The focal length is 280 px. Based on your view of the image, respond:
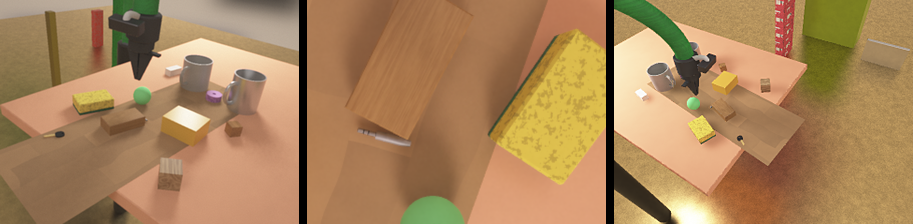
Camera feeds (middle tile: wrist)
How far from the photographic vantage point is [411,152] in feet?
0.698

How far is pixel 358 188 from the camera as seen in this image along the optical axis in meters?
0.210

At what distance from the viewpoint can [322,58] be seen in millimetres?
197

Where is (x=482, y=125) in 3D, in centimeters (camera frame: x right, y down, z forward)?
(2.0, 1.0, 21.8)

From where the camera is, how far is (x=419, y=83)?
18.3 centimetres

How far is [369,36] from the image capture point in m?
0.200

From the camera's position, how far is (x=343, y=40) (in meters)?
0.198

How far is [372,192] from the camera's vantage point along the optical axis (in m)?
0.212

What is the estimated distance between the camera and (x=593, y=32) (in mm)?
221

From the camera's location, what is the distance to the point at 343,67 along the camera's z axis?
0.200 meters
